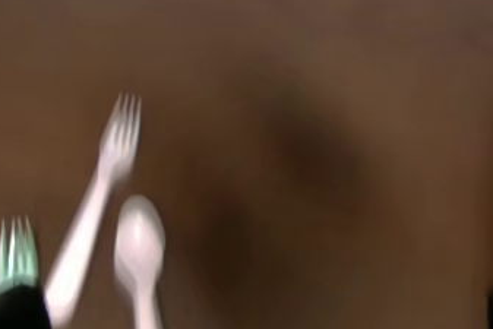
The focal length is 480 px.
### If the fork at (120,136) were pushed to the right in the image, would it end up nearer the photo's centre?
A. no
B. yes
B.

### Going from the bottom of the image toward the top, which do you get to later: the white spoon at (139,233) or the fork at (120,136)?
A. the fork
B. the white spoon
A.

